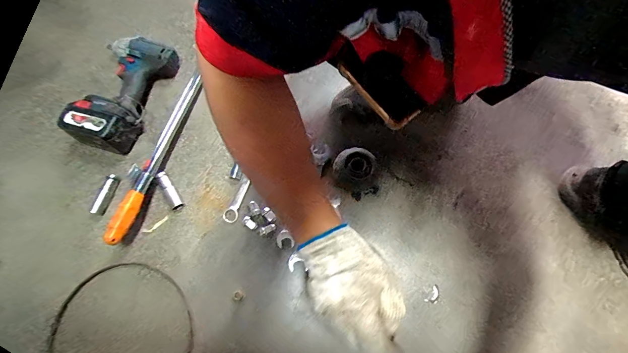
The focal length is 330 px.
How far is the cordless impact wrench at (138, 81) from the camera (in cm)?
66.4
